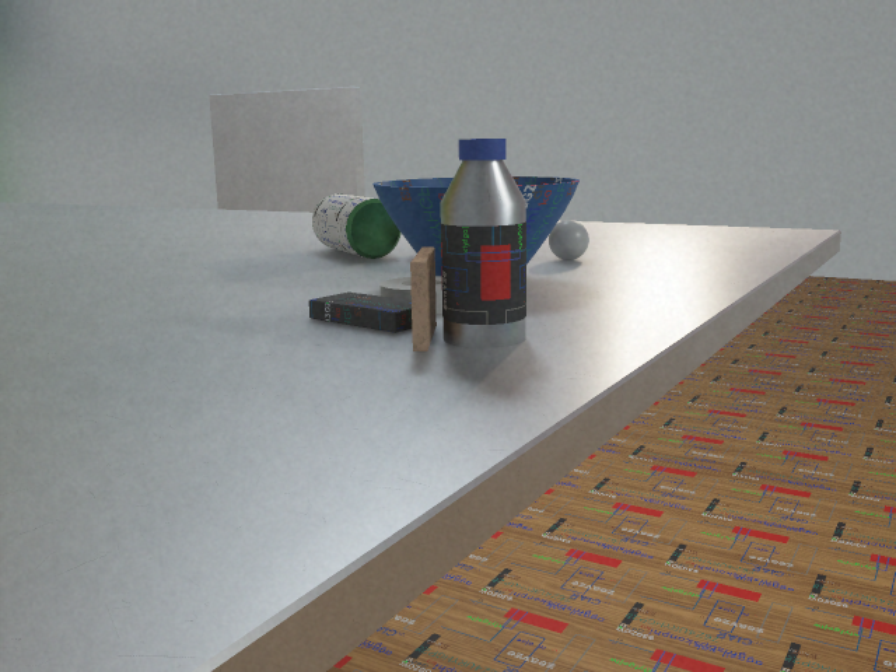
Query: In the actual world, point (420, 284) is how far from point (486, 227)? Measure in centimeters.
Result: 5.3
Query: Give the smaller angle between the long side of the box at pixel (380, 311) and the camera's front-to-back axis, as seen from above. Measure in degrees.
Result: 50
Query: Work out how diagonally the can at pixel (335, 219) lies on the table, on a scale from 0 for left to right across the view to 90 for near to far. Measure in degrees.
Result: 63
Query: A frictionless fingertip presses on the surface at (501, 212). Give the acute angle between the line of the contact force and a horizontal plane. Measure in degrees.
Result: 1
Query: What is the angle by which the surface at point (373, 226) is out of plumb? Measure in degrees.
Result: 0
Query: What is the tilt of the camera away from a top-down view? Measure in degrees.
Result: 77
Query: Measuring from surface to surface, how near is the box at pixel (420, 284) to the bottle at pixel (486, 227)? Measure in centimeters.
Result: 0.7
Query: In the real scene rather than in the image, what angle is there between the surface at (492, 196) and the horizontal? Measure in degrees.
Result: 61
